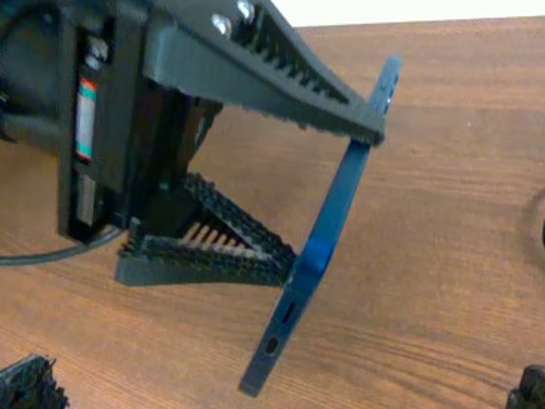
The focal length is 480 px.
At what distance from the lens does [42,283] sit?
49.6 centimetres

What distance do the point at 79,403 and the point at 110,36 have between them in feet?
1.09

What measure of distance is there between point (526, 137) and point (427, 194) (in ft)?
0.33

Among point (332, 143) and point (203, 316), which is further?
point (332, 143)

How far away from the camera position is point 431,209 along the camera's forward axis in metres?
0.39

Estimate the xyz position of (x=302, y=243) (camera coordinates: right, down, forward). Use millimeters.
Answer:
(27, 34, 415)

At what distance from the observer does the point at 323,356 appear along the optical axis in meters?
0.34

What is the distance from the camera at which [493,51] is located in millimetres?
489

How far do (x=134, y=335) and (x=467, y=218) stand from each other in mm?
292

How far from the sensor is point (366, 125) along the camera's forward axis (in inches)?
6.42

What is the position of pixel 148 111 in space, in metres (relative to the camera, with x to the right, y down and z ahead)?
(-0.043, -0.032, 0.170)

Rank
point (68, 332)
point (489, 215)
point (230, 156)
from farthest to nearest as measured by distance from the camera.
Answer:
point (230, 156) > point (68, 332) > point (489, 215)

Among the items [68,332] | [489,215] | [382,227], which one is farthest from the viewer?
[68,332]

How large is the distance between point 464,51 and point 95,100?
45.2 cm

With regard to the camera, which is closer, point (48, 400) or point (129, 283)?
point (48, 400)

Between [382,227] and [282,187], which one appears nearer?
[382,227]

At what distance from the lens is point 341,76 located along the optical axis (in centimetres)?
55.1

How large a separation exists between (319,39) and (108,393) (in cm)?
47.1

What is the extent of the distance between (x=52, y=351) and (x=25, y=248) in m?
0.16

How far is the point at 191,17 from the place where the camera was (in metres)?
0.14

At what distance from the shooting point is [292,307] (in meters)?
0.14

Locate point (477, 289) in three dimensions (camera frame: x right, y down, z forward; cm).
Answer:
(14.5, 6.0, 33.3)

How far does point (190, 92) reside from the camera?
0.15 m
